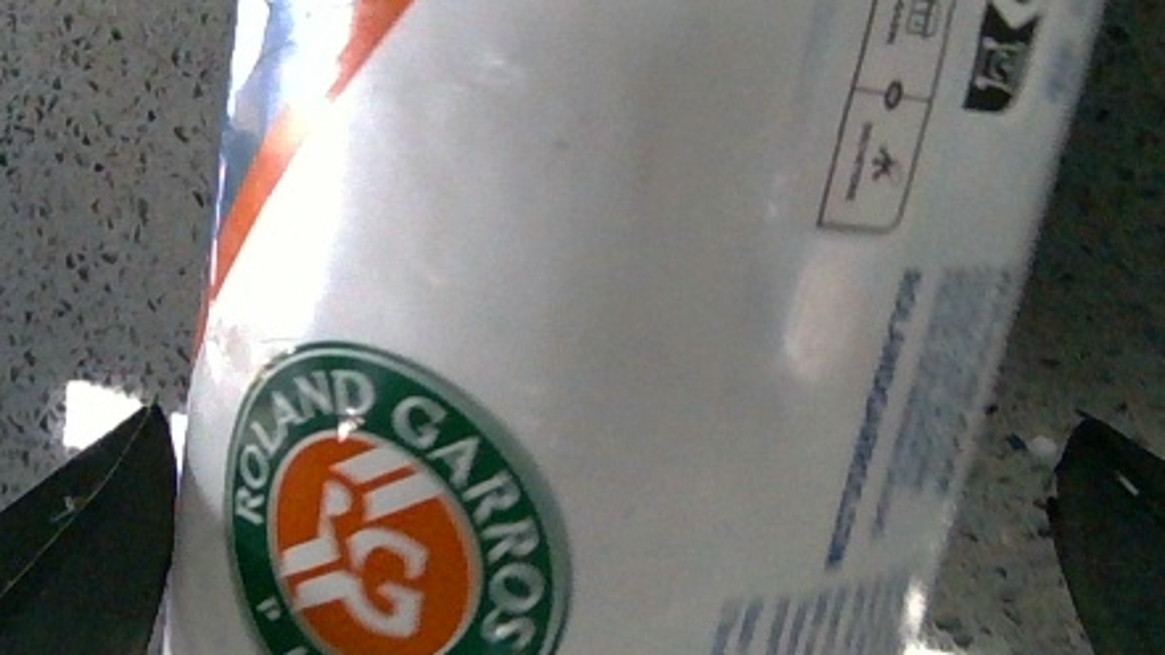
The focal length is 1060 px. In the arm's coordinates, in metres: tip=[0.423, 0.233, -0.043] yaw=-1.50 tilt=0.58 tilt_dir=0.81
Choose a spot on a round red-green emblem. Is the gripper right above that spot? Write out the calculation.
Round red-green emblem: at (392, 548)
Going straight down, the gripper lands at: (593, 444)
Offset right in the picture ≈ -0.006 m
Offset up in the picture ≈ -0.001 m
Picture right, in the arm's axes = (cos(yaw), sin(yaw)) = (cos(-1.50), sin(-1.50)) = (0.071, -0.997)
Picture up, in the arm's axes = (-sin(yaw), cos(yaw)) = (0.997, 0.071)
Move = offset right × picture right + offset up × picture up = -0.006 × (0.071, -0.997) + (-0.001) × (0.997, 0.071) = (-0.001, 0.006) m
Target = tip + move = (0.423, 0.233) + (-0.001, 0.006) = (0.422, 0.239) m
Length of the move = √((-0.001)² + 0.006²) = 0.006 m
Lined up (within 0.02 m)? 0.006 < 0.02, so yes
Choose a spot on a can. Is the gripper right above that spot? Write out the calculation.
Can: at (696, 91)
Going straight down, the gripper lands at: (593, 444)
Offset right in the picture ≈ 0.014 m
Offset up in the picture ≈ 0.033 m
Picture right, in the arm's axes = (cos(yaw), sin(yaw)) = (cos(-1.50), sin(-1.50)) = (0.071, -0.997)
Picture up, in the arm's axes = (-sin(yaw), cos(yaw)) = (0.997, 0.071)
Move = offset right × picture right + offset up × picture up = 0.014 × (0.071, -0.997) + 0.033 × (0.997, 0.071) = (0.034, -0.012) m
Target = tip + move = (0.423, 0.233) + (0.034, -0.012) = (0.457, 0.221) m
Length of the move = √(0.034² + (-0.012)²) = 0.036 m
Lined up (within 0.02 m)? 0.036 ≥ 0.02, so no
